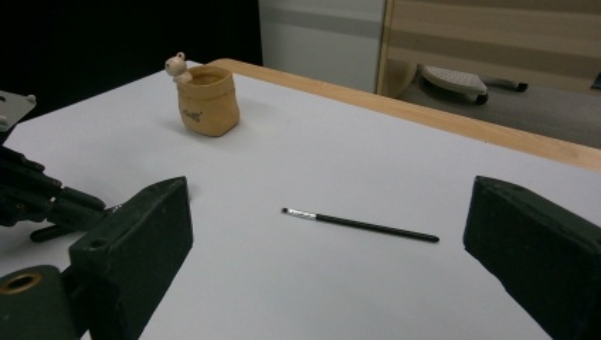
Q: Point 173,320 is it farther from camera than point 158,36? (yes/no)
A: no
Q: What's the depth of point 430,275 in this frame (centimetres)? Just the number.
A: 25.2
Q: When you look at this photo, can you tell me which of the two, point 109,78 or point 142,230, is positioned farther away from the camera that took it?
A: point 109,78
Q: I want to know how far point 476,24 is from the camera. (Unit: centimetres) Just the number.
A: 119.9
